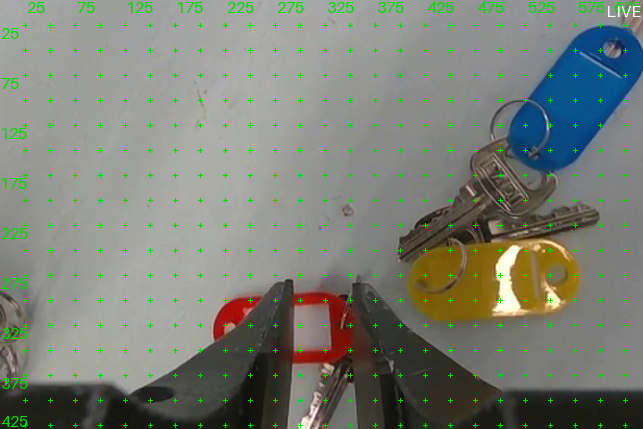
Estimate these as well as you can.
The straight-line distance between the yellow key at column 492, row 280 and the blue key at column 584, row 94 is 6.1 cm.
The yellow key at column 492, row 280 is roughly 2.1 cm across.
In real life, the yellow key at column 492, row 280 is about 4.8 cm long.
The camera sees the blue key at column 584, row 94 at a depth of 15.5 cm.
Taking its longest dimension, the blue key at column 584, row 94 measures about 4.9 cm.
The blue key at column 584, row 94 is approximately 2.2 cm in width.
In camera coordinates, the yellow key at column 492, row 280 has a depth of 15.4 cm.
